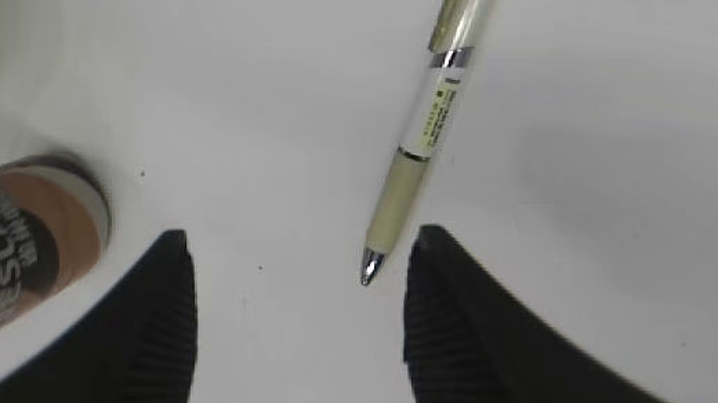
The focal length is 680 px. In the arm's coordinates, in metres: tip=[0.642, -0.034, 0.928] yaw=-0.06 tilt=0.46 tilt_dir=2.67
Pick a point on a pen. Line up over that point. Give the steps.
Pen: pixel (443, 82)
Spot straight below the gripper: (435, 100)
Gap right in the picture ≈ 0.002 m
Gap up in the picture ≈ 0.007 m
Picture right, in the arm's axes = (cos(yaw), sin(yaw)) = (cos(-0.06), sin(-0.06)) = (0.998, -0.060)
Picture up, in the arm's axes = (-sin(yaw), cos(yaw)) = (0.060, 0.998)
Move = gap right × picture right + gap up × picture up = 0.002 × (0.998, -0.060) + 0.007 × (0.060, 0.998) = (0.002, 0.007) m
New position = tip + move = (0.642, -0.034) + (0.002, 0.007) = (0.644, -0.027) m
Distance to move = √(0.002² + 0.007²) = 0.007 m
Lined up to begin with (within 0.02 m)? 0.007 < 0.02, so yes
